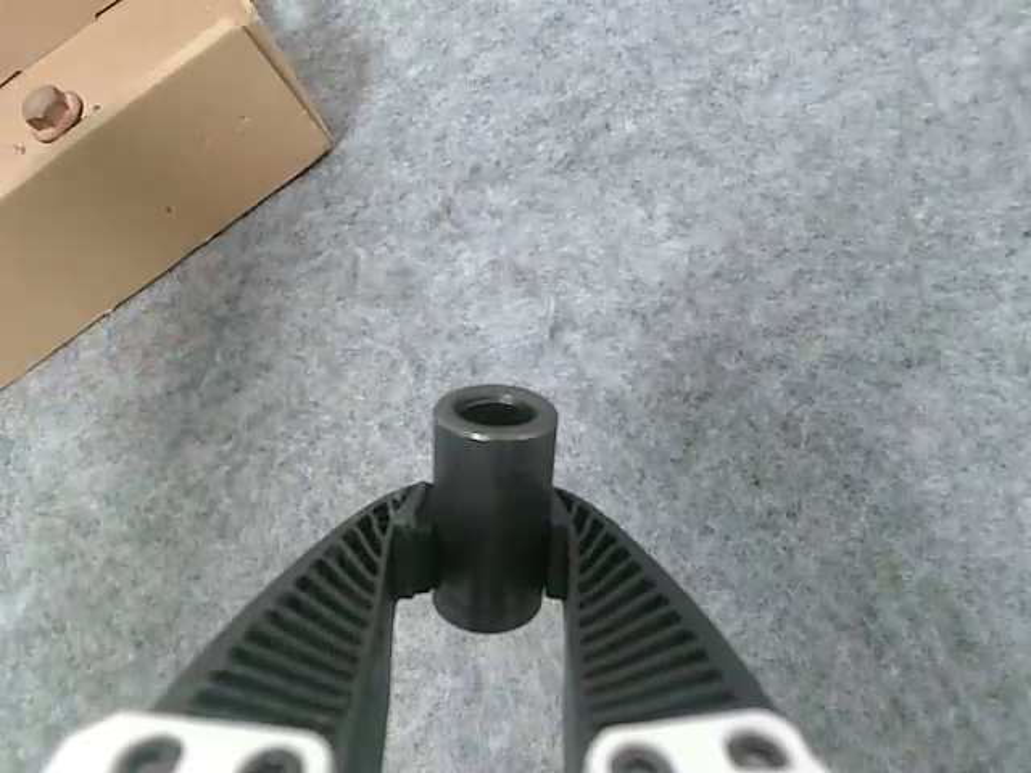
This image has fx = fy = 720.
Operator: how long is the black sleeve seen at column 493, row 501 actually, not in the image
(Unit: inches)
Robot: 1.7 inches.
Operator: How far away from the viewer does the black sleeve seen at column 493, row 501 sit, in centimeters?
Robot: 11.8 centimeters.
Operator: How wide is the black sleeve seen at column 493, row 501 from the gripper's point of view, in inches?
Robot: 0.8 inches.
